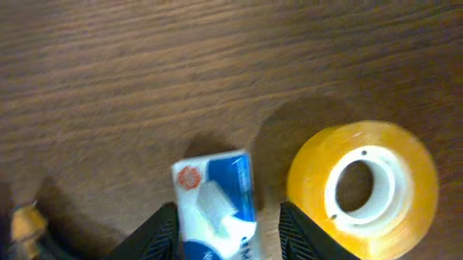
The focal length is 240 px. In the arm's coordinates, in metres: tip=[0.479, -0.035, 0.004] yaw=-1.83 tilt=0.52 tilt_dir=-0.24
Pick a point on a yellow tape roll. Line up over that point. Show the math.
Yellow tape roll: pixel (365, 180)
Where the gripper would land: (229, 213)
Gap right in the picture ≈ 0.064 m
Gap up in the picture ≈ 0.012 m
Picture right, in the arm's axes = (cos(yaw), sin(yaw)) = (cos(-1.83), sin(-1.83)) = (-0.256, -0.967)
Picture up, in the arm's axes = (-sin(yaw), cos(yaw)) = (0.967, -0.256)
Move = gap right × picture right + gap up × picture up = 0.064 × (-0.256, -0.967) + 0.012 × (0.967, -0.256) = (-0.005, -0.065) m
Target = tip + move = (0.479, -0.035) + (-0.005, -0.065) = (0.474, -0.100) m
Distance to move = √((-0.005)² + (-0.065)²) = 0.065 m
Lined up before moving (within 0.02 m)? 0.065 ≥ 0.02, so no
